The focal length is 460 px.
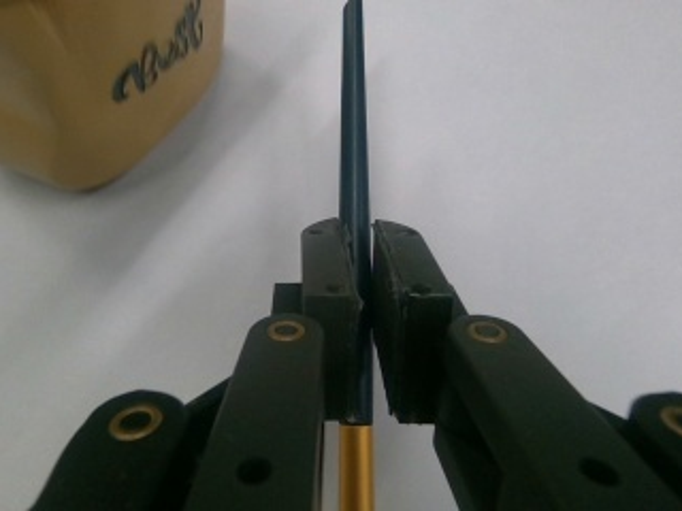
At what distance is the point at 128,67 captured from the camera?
9.9 centimetres

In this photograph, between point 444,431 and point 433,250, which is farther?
point 433,250

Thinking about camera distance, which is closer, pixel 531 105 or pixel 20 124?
pixel 20 124

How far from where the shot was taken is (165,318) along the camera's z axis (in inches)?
4.67

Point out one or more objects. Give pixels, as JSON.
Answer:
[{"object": "thin dark pen", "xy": [352, 160]}]

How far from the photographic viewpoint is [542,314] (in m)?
0.136

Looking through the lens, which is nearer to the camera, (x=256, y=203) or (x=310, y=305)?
(x=310, y=305)

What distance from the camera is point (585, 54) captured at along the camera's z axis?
0.175 meters

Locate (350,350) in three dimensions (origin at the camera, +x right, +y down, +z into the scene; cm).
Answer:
(0.1, 1.6, 7.9)

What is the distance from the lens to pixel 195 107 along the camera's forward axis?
142 millimetres

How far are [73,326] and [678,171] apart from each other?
0.194m

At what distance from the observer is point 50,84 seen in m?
0.091

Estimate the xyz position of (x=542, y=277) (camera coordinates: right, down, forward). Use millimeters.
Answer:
(59, 7, 140)

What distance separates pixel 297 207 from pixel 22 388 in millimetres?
85

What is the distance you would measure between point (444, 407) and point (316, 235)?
4.2 centimetres

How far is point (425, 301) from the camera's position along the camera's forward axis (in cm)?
7.8

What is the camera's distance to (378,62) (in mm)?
160

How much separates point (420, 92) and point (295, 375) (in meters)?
0.124
